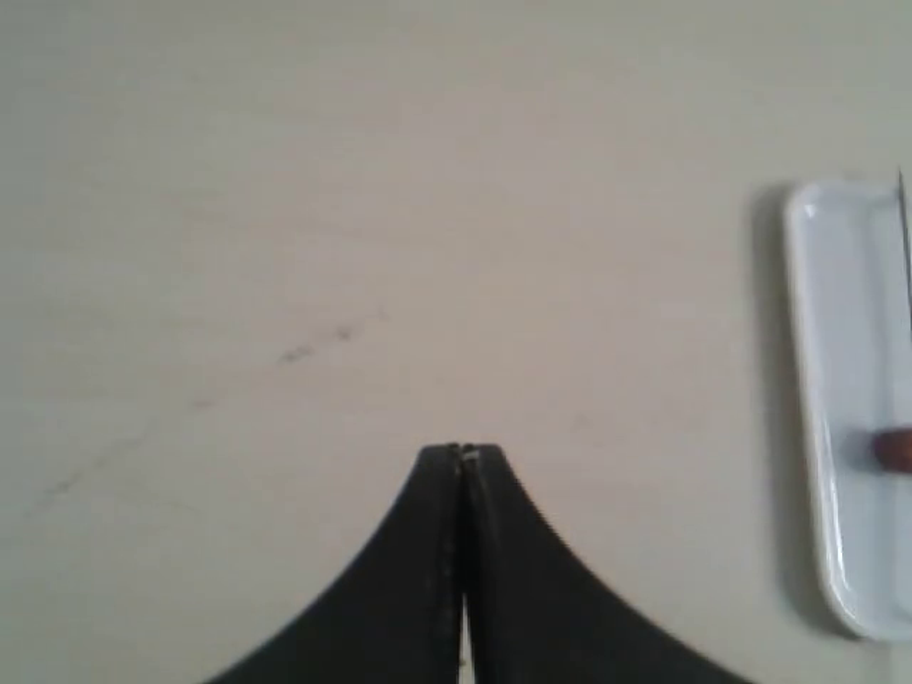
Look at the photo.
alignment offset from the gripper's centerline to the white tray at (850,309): Right by 9 inches; down by 3 inches.
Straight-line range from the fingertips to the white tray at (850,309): 15 inches.
